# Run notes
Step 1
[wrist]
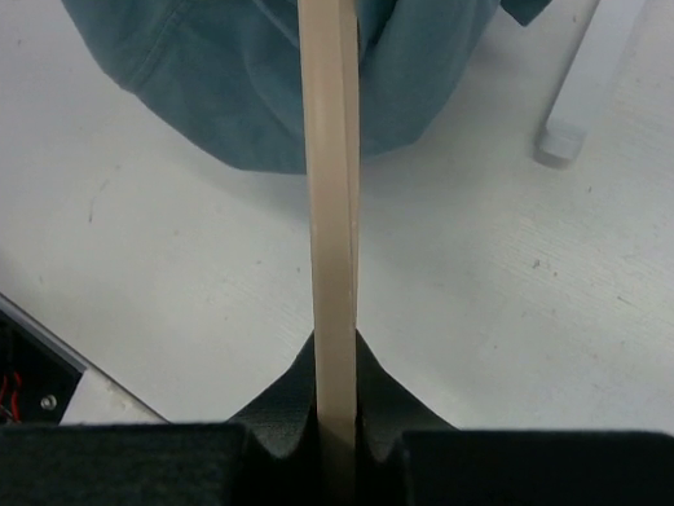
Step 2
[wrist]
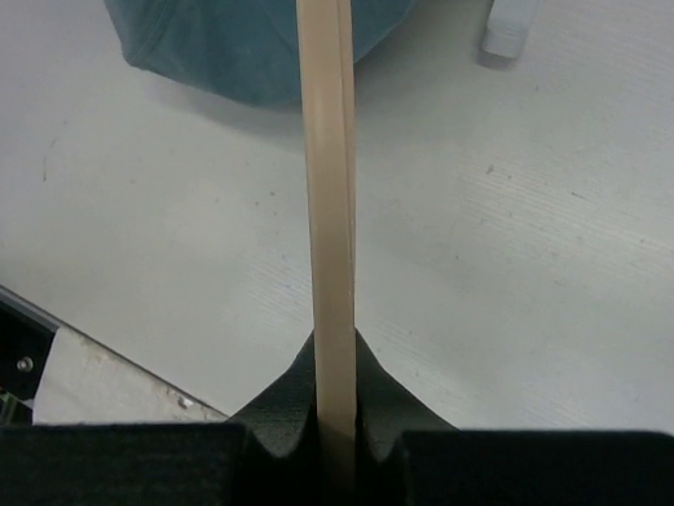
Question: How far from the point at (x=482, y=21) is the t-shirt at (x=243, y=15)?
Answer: 176 millimeters

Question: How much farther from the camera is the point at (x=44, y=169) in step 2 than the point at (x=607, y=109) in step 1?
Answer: 112 millimeters

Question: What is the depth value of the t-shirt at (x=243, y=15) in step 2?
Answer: 322 millimeters

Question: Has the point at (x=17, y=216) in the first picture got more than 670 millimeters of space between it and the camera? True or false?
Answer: false

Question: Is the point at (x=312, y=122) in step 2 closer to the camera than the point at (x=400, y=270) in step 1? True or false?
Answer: true

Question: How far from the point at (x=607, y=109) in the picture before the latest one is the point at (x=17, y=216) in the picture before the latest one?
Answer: 547 millimeters

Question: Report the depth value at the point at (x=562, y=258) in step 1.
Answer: 369 millimeters

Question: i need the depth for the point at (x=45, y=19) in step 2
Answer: 484 millimeters

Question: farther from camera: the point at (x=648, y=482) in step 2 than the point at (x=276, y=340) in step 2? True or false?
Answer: false

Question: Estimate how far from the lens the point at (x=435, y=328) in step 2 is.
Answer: 383 millimeters

